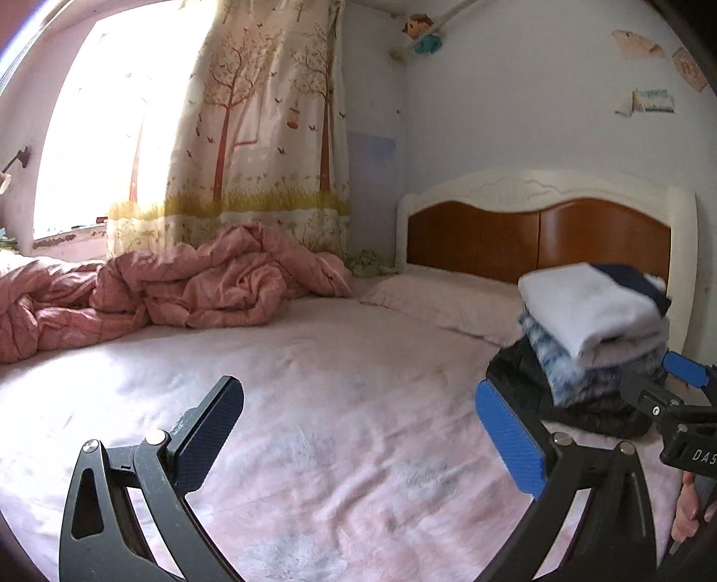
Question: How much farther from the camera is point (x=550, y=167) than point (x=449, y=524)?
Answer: approximately 56.4 cm

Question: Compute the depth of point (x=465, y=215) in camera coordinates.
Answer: approximately 111.1 cm

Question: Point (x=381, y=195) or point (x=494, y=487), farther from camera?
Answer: point (x=381, y=195)

